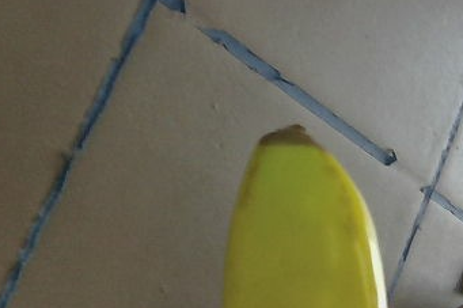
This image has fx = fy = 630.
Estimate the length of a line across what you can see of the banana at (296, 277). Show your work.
Physical size ~ 3.5 cm
Endpoints: (226, 283), (380, 270)
Size in pixels = sqrt((380 - 226)**2 + (283 - 270)**2) = 155 px
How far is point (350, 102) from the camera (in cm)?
53.0
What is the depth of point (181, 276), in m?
0.434
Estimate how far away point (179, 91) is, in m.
0.401
